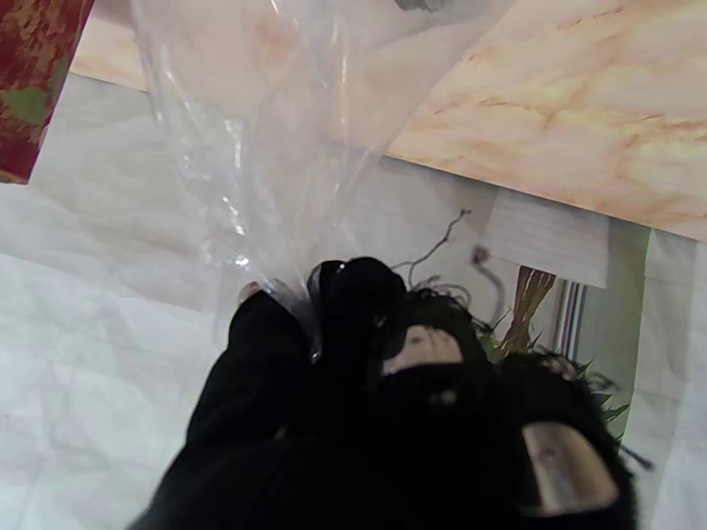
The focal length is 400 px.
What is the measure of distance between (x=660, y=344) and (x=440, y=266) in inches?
11.32

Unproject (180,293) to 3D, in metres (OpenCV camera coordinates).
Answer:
(-0.203, 0.034, 0.491)

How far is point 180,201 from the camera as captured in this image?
0.521 meters

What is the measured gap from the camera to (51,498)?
16.85 inches

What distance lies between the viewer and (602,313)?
486mm

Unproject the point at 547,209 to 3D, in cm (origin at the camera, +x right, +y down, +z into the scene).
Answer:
(26.3, -7.5, 52.8)

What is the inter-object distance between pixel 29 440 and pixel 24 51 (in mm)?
386

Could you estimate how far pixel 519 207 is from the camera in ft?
1.739

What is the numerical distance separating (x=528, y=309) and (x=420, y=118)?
0.269 metres

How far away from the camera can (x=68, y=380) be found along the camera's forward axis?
0.460m

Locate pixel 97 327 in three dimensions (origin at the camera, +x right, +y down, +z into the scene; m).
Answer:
(-0.292, 0.072, 0.478)

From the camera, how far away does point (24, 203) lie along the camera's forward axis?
51.1 centimetres

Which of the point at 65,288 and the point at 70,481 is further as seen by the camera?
the point at 65,288

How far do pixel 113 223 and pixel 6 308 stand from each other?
0.485 feet

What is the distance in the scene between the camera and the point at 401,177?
538mm

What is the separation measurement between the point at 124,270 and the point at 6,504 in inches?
10.37

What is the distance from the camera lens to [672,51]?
23.1 centimetres

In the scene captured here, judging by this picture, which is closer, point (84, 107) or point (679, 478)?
point (679, 478)

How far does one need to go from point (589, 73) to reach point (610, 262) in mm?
316

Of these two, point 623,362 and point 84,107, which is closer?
point 623,362

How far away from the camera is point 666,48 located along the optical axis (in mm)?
232
